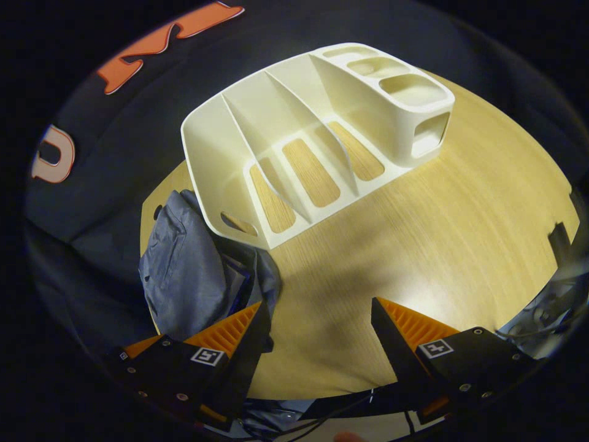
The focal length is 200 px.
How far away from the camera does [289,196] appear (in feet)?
1.010

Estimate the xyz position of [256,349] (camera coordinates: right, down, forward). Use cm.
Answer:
(-2.7, 9.4, 10.0)

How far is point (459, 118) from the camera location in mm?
233

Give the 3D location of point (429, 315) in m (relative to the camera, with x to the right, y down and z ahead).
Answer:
(0.169, 0.138, 0.180)

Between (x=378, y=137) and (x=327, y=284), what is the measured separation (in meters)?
0.252

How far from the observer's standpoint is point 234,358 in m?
0.072

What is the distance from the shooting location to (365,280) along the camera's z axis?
0.232m

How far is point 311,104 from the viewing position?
308 millimetres

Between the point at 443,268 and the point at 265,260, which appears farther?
the point at 265,260

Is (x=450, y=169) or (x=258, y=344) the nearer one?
(x=258, y=344)

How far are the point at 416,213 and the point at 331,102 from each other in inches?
10.81

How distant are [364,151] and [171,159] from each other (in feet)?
1.937

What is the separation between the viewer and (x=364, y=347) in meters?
0.200

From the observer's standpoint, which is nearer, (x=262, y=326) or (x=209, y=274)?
(x=262, y=326)

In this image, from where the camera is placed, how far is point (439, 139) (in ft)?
0.678

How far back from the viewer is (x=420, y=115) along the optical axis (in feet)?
0.487

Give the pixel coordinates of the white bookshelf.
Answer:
(310, 129)

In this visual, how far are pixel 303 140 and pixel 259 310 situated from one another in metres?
0.338
